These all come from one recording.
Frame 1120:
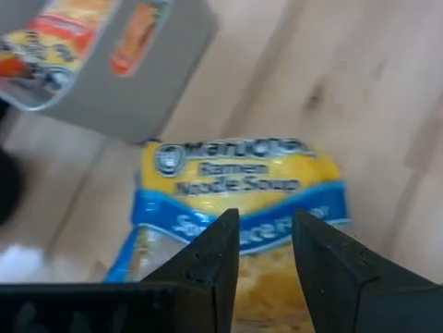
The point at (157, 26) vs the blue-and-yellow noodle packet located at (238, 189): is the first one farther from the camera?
Yes
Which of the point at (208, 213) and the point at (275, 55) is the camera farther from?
The point at (275, 55)
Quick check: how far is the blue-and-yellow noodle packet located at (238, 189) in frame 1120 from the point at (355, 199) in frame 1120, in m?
0.065 m
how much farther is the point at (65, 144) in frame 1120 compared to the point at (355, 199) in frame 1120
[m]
0.097 m
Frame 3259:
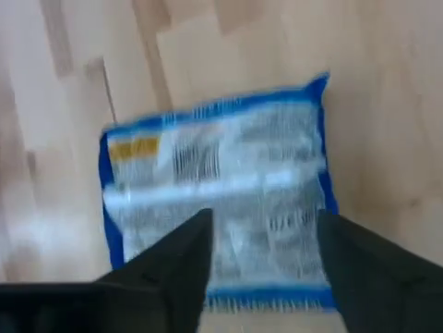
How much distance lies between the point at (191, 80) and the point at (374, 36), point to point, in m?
0.106 m
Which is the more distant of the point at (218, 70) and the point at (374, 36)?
The point at (218, 70)
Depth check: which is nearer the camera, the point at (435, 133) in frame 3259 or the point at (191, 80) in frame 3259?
The point at (435, 133) in frame 3259
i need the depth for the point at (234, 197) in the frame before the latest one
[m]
0.149 m
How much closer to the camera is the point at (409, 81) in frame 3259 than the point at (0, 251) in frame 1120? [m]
0.106 m
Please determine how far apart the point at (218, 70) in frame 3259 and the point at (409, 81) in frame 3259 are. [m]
0.105 m
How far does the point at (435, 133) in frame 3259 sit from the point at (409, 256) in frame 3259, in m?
0.103 m
